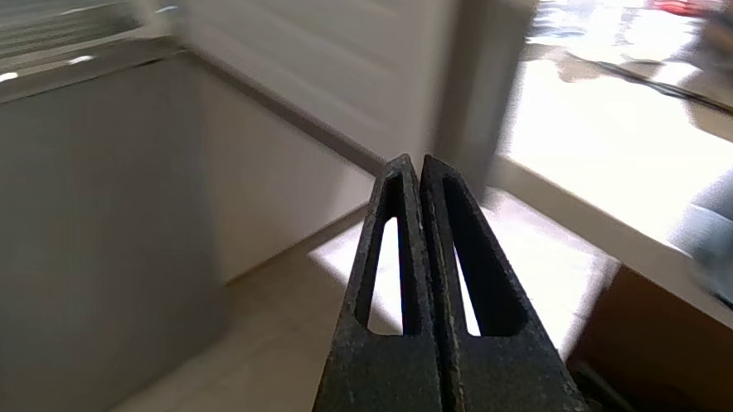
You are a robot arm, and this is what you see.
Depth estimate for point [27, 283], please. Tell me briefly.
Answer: Somewhere near 0.821 m.
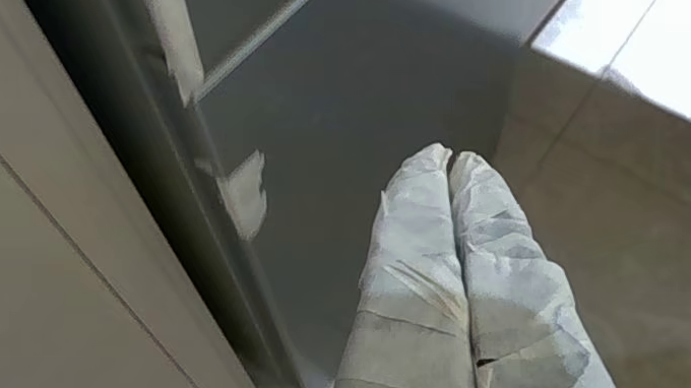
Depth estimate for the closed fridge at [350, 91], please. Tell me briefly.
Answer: Somewhere near 0.618 m.
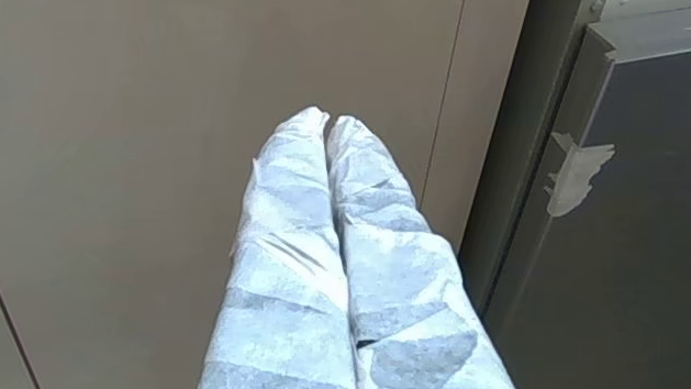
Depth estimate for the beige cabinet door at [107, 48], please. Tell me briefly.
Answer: Somewhere near 0.531 m.
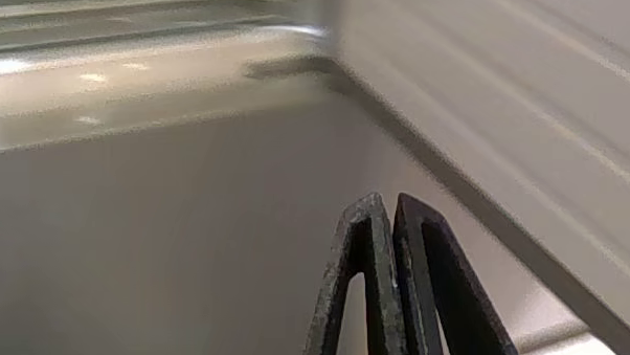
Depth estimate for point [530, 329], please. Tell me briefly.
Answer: Somewhere near 1.309 m.
